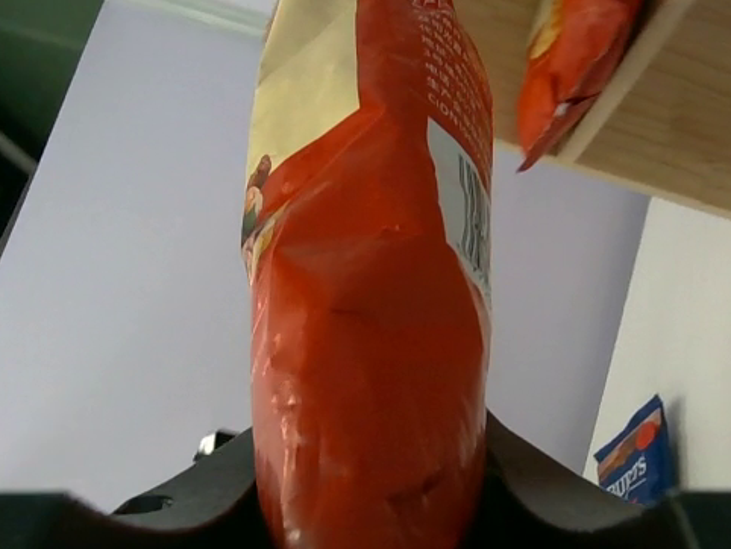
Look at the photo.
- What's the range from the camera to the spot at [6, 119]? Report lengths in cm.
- Roughly 199.8 centimeters
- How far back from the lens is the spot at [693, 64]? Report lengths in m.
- Roughly 0.501 meters
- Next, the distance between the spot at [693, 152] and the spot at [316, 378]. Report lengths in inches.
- Roughly 19.9 inches
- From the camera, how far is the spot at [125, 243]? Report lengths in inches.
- Roughly 36.5 inches
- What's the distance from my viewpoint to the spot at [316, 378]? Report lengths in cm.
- Roughly 7.3 centimeters
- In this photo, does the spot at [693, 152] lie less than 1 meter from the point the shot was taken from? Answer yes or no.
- Yes
